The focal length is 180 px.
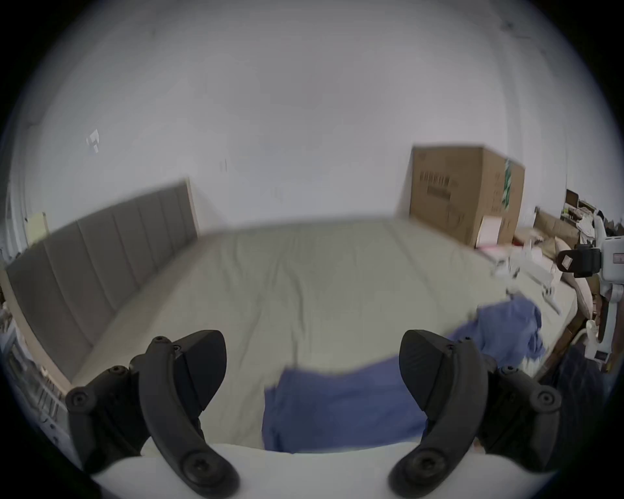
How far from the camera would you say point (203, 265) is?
672 mm

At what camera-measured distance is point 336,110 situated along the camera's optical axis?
2.990 ft

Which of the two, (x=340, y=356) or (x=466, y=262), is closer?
(x=340, y=356)

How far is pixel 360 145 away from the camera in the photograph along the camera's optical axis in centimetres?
102.4

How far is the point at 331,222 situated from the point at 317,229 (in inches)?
5.61

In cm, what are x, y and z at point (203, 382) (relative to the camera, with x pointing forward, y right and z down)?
(6.0, -5.0, 6.0)

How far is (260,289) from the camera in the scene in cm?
52.8

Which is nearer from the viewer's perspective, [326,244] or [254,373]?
[254,373]

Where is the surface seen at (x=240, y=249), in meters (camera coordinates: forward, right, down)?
(0.801, -0.328, -0.005)

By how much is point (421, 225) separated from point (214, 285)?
1128 millimetres

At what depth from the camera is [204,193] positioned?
1.035 meters

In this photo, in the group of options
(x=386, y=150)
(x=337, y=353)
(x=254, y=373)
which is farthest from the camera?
(x=386, y=150)

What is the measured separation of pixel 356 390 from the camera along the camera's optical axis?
24.8 cm

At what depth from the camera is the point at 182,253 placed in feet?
2.628

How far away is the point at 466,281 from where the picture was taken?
1.575 feet

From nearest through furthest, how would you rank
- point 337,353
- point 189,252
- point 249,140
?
1. point 337,353
2. point 189,252
3. point 249,140

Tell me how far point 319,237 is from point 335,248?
5.54 inches

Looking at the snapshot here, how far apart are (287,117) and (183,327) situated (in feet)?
3.728

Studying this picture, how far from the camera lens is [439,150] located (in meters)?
0.801

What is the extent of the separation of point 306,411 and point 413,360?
25.5 cm

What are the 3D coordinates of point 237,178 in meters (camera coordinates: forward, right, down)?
(1.030, -0.460, -0.447)

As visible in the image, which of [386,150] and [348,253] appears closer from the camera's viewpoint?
[348,253]

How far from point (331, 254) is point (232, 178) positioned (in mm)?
792
